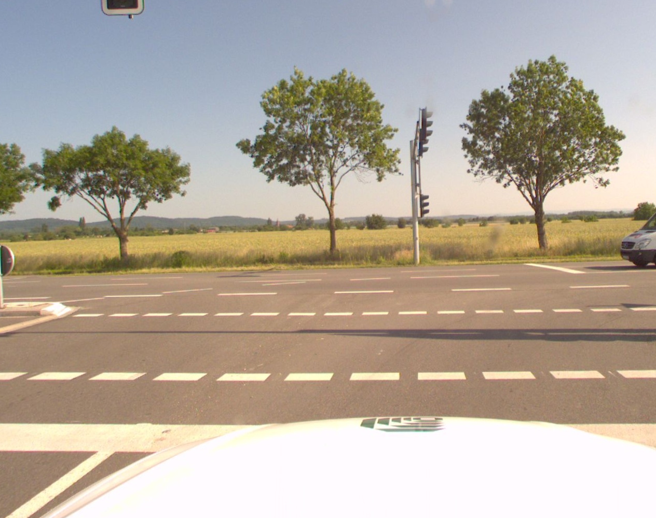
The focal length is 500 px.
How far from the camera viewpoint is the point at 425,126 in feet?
60.4

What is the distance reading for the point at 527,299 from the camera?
10128mm

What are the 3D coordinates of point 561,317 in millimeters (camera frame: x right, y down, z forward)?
(3882, 960, 7960)

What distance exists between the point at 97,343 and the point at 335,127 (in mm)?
25064

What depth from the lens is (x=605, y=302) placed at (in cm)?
935

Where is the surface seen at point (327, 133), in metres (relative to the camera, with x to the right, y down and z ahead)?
(0.16, -9.03, 36.18)

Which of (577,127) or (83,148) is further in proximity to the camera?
(83,148)

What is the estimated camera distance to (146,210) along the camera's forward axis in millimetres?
39899

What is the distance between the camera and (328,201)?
3349 centimetres

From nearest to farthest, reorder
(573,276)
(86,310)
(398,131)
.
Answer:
(86,310)
(573,276)
(398,131)

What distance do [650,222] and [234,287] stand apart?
15.4 metres

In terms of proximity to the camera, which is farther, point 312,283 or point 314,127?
point 314,127

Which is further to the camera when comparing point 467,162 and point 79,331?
point 467,162

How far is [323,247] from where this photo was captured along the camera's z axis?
41.1m

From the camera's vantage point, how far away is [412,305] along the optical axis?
1005 cm

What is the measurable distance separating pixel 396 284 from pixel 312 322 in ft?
20.2

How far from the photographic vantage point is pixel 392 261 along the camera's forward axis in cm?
2848

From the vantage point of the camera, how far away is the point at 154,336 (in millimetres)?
7991

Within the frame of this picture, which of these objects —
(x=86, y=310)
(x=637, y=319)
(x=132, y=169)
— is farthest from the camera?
(x=132, y=169)

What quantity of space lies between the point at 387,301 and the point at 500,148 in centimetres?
2833

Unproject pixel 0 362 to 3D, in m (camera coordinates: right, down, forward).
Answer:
(-3.89, 1.21, 6.80)

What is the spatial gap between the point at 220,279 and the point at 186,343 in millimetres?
12231

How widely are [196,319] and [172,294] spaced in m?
5.18
